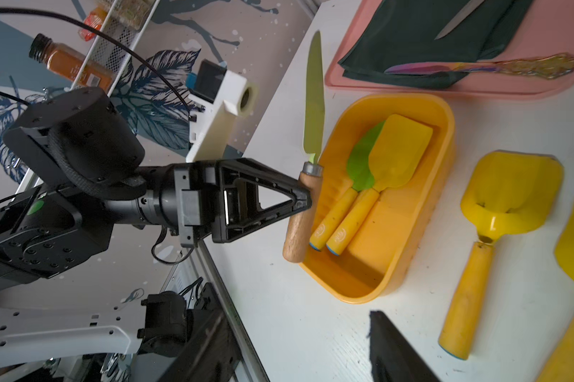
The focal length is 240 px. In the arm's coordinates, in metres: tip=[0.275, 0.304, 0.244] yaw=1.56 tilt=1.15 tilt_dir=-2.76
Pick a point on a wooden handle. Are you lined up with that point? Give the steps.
Wooden handle: pixel (460, 326)
Going straight down, the gripper lands at: (438, 335)
Error right in the image ≈ 0.021 m
Error up in the image ≈ 0.006 m
Image right, in the arm's axes = (cos(yaw), sin(yaw)) = (cos(1.56), sin(1.56)) = (0.011, 1.000)
Image up, in the arm's axes = (-sin(yaw), cos(yaw)) = (-1.000, 0.011)
Move = error right × image right + error up × image up = 0.021 × (0.011, 1.000) + 0.006 × (-1.000, 0.011) = (-0.006, 0.021) m
Target = tip + move = (0.275, 0.304) + (-0.006, 0.021) = (0.269, 0.325) m
Distance to move = √((-0.006)² + 0.021²) = 0.022 m
Lined up (within 0.02 m)? 0.022 ≥ 0.02, so no
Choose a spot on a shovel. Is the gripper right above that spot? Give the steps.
Shovel: pixel (507, 200)
Going straight down, the gripper lands at: (438, 335)
Error right in the image ≈ 0.091 m
Error up in the image ≈ 0.104 m
Image right, in the arm's axes = (cos(yaw), sin(yaw)) = (cos(1.56), sin(1.56)) = (0.011, 1.000)
Image up, in the arm's axes = (-sin(yaw), cos(yaw)) = (-1.000, 0.011)
Move = error right × image right + error up × image up = 0.091 × (0.011, 1.000) + 0.104 × (-1.000, 0.011) = (-0.103, 0.092) m
Target = tip + move = (0.275, 0.304) + (-0.103, 0.092) = (0.172, 0.396) m
Distance to move = √((-0.103)² + 0.092²) = 0.138 m
Lined up (within 0.02 m)? 0.138 ≥ 0.02, so no
